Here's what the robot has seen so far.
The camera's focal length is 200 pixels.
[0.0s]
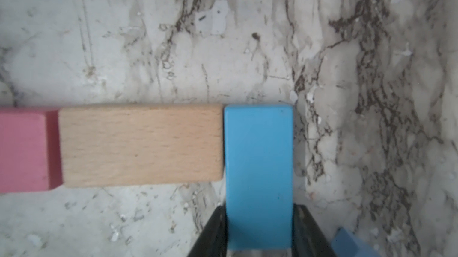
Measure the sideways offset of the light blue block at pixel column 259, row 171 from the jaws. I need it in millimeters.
right by 1

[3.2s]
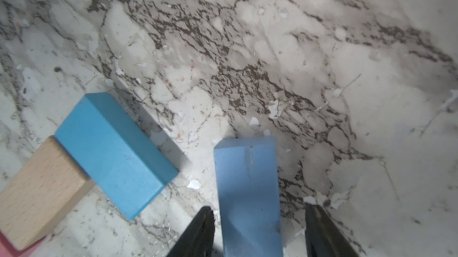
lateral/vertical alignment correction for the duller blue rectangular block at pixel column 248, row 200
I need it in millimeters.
left by 4, then up by 9

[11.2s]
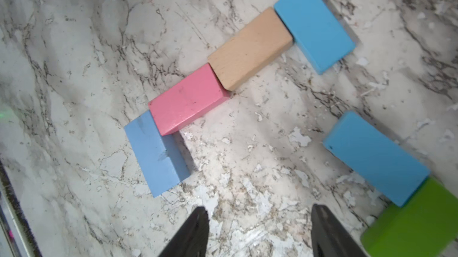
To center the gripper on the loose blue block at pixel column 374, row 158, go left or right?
right

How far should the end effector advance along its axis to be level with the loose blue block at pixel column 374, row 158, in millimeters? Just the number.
40

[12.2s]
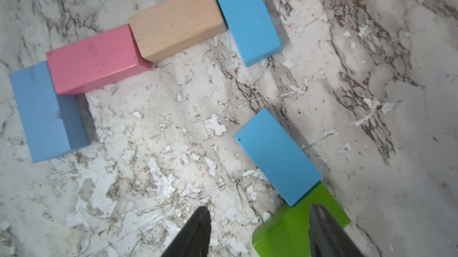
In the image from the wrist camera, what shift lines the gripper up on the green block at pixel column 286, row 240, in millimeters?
right by 19, then down by 44

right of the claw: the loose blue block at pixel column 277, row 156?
yes

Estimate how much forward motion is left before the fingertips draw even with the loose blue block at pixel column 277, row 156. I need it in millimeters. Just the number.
42

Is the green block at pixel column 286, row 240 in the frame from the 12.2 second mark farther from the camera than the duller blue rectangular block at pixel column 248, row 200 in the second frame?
yes

